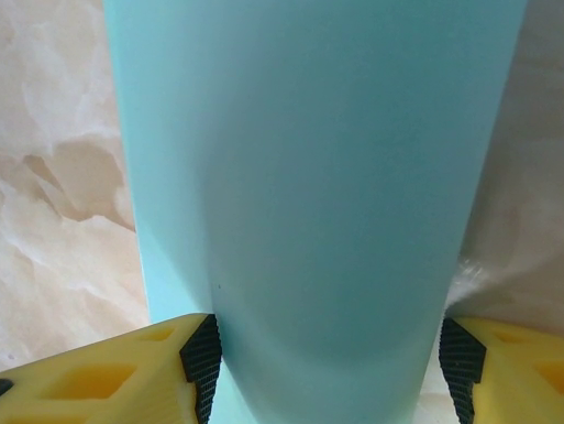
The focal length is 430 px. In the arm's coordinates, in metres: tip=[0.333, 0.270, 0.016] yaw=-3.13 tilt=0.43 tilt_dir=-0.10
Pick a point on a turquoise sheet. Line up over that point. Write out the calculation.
Turquoise sheet: at (312, 121)
Going straight down, the gripper lands at: (337, 331)
Offset right in the image ≈ -0.005 m
Offset up in the image ≈ 0.046 m
Image right, in the arm's axes = (cos(yaw), sin(yaw)) = (cos(-3.13), sin(-3.13)) = (-1.000, -0.012)
Image up, in the arm's axes = (-sin(yaw), cos(yaw)) = (0.012, -1.000)
Move = offset right × image right + offset up × image up = -0.005 × (-1.000, -0.012) + 0.046 × (0.012, -1.000) = (0.006, -0.046) m
New position = tip + move = (0.333, 0.270) + (0.006, -0.046) = (0.339, 0.224) m
Distance to move = √(0.006² + (-0.046)²) = 0.046 m
Already lined up (within 0.02 m)? 0.046 ≥ 0.02, so no
